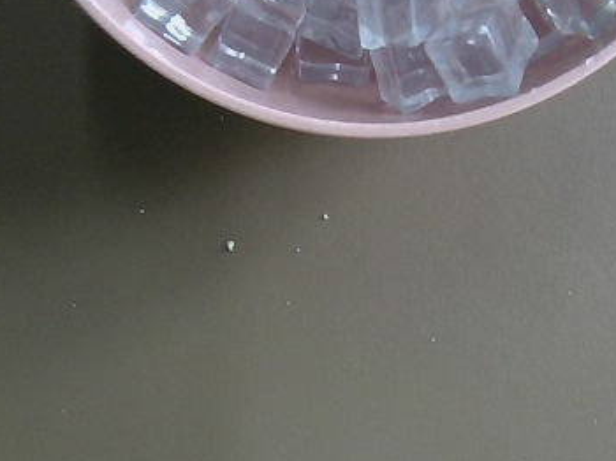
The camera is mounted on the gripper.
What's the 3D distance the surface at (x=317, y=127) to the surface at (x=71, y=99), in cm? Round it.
14 centimeters
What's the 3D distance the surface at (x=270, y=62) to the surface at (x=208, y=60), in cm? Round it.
2 centimeters
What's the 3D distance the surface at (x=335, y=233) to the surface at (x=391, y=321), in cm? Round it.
4 centimeters
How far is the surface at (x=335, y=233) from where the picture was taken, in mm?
309 millimeters
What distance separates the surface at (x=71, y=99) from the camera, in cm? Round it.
32 centimeters
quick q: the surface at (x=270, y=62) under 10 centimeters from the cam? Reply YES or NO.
NO
